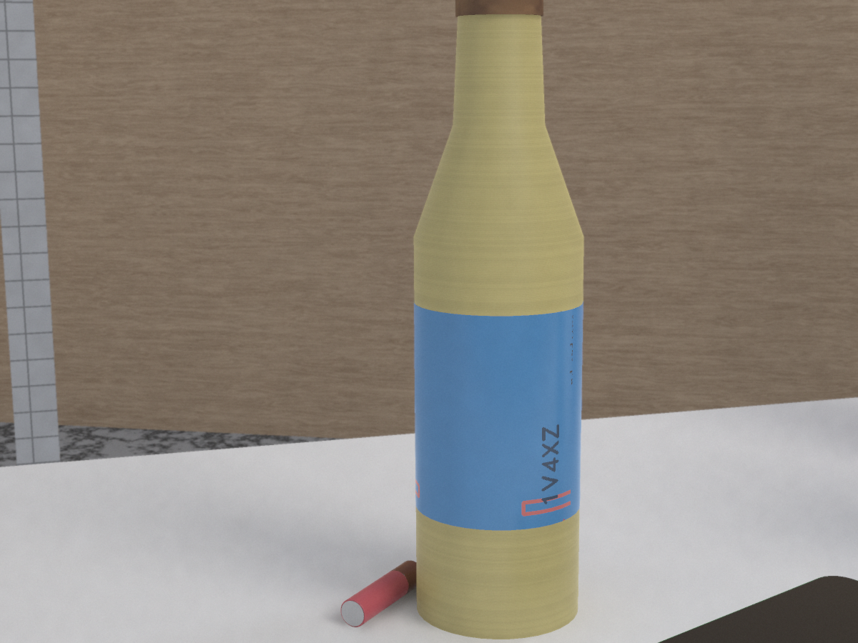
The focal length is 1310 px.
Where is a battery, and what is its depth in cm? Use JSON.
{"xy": [380, 594], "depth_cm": 47.7}
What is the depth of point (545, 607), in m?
0.461
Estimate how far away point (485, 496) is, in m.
0.449
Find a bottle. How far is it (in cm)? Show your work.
Position in the image: (498, 349)
Endpoints: (414, 319), (582, 319)
Span in the image = 582 - 414 = 168 px
Real span ~ 5.8 cm
Depth = focal length * real span / span in the image = 1310 * 5.8 / 168 = 45.2 cm
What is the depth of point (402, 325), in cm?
351.4
